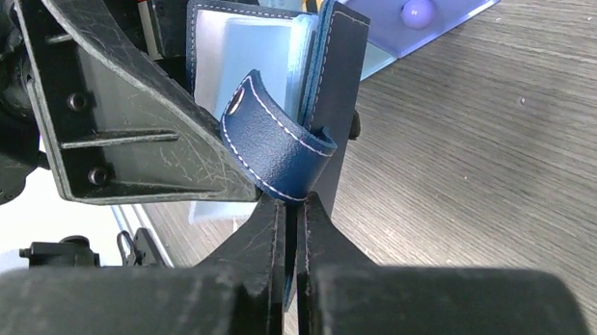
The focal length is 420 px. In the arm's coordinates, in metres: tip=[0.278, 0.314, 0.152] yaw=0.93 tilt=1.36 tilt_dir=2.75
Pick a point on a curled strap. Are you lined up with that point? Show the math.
Curled strap: pixel (272, 144)
Where the gripper would land if it went straight down: (293, 197)
Gap right in the picture ≈ 0.024 m, ignoring height (the point only appears left of the landing spot because of the viewpoint)
Gap up in the picture ≈ 0.007 m
Picture right, in the arm's axes = (cos(yaw), sin(yaw)) = (cos(0.93), sin(0.93)) = (0.598, 0.802)
Picture up, in the arm's axes = (-sin(yaw), cos(yaw)) = (-0.802, 0.598)
Move = gap right * picture right + gap up * picture up = 0.024 * (0.598, 0.802) + 0.007 * (-0.802, 0.598) = (0.009, 0.023) m
Target = tip + move = (0.278, 0.314) + (0.009, 0.023) = (0.287, 0.337) m
Length of the move = sqrt(0.009^2 + 0.023^2) = 0.025 m
Lined up (within 0.02 m)? 0.025 >= 0.02, so no
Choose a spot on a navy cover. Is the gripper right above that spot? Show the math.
Navy cover: pixel (344, 72)
Where the gripper would land if it went straight down: (293, 197)
Gap right in the picture ≈ 0.032 m
Gap up in the picture ≈ 0.034 m
Picture right, in the arm's axes = (cos(yaw), sin(yaw)) = (cos(0.93), sin(0.93)) = (0.598, 0.802)
Picture up, in the arm's axes = (-sin(yaw), cos(yaw)) = (-0.802, 0.598)
Move = gap right * picture right + gap up * picture up = 0.032 * (0.598, 0.802) + 0.034 * (-0.802, 0.598) = (-0.008, 0.046) m
Target = tip + move = (0.278, 0.314) + (-0.008, 0.046) = (0.270, 0.360) m
Length of the move = sqrt((-0.008)^2 + 0.046^2) = 0.047 m
Lined up (within 0.02 m)? 0.047 >= 0.02, so no
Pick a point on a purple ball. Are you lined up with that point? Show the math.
Purple ball: pixel (417, 12)
Where the gripper would land if it went straight down: (293, 197)
Gap right in the picture ≈ 0.006 m
Gap up in the picture ≈ 0.124 m
Picture right, in the arm's axes = (cos(yaw), sin(yaw)) = (cos(0.93), sin(0.93)) = (0.598, 0.802)
Picture up, in the arm's axes = (-sin(yaw), cos(yaw)) = (-0.802, 0.598)
Move = gap right * picture right + gap up * picture up = 0.006 * (0.598, 0.802) + 0.124 * (-0.802, 0.598) = (-0.096, 0.079) m
Target = tip + move = (0.278, 0.314) + (-0.096, 0.079) = (0.182, 0.393) m
Length of the move = sqrt((-0.096)^2 + 0.079^2) = 0.124 m
Lined up (within 0.02 m)? 0.124 >= 0.02, so no
